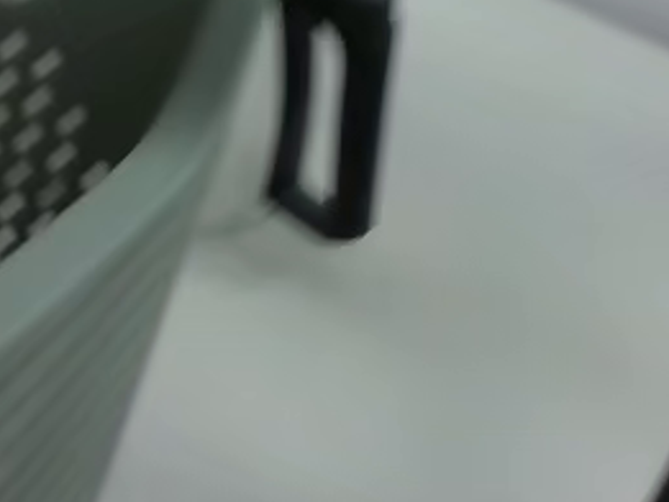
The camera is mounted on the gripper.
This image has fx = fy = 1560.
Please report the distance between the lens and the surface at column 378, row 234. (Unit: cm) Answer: 59.9
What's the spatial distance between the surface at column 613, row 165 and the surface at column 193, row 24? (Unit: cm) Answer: 41.4
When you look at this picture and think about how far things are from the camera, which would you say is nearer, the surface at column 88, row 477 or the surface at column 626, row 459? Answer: surface at column 88, row 477
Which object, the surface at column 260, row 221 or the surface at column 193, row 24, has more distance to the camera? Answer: surface at column 260, row 221
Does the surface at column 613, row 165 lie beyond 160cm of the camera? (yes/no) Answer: no
